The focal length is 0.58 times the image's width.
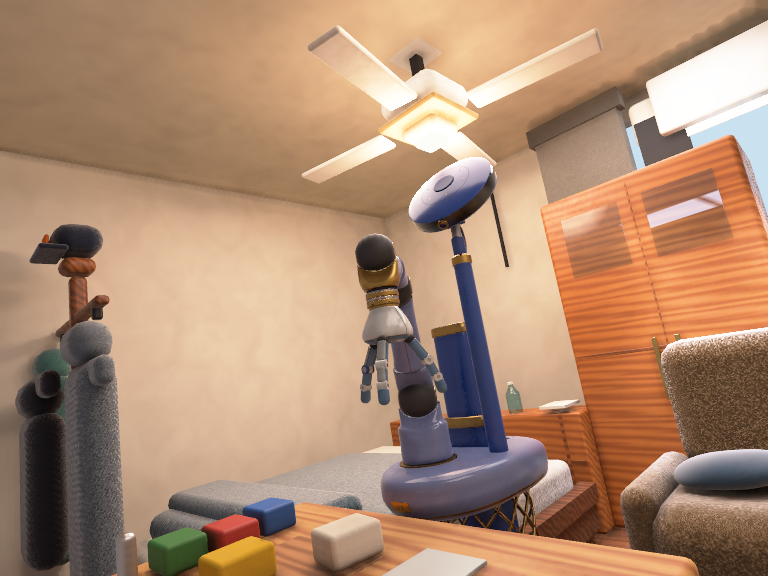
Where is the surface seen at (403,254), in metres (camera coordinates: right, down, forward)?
(0.231, -0.396, 5.380)

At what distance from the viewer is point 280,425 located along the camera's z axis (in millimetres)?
3979

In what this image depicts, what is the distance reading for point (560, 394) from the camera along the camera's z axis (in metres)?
4.022

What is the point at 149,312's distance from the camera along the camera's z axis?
11.325 feet

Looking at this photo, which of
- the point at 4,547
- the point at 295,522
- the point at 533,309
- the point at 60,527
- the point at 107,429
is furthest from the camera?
the point at 533,309

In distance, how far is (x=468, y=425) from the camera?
4.428 feet

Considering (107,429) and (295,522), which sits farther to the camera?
(107,429)

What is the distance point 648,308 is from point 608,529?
1.346m

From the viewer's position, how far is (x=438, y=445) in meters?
1.193

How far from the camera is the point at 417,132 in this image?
2.613 metres

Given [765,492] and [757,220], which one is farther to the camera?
[757,220]

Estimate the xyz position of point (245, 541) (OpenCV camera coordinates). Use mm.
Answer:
(-260, 476, 853)

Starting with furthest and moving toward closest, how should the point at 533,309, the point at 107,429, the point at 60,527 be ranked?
the point at 533,309, the point at 60,527, the point at 107,429

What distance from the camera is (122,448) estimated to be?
3118 millimetres

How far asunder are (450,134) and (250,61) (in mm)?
1223

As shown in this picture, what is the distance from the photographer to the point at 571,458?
286.0 centimetres

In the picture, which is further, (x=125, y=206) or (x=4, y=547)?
(x=125, y=206)

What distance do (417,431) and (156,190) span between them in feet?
11.119

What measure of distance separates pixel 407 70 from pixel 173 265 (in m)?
2.334

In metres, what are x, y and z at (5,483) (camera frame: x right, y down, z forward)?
(-2.221, 1.147, 2.668)

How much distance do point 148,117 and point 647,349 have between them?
3.423 metres

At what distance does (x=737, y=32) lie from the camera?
120.73 inches

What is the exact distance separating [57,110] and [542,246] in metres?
3.770
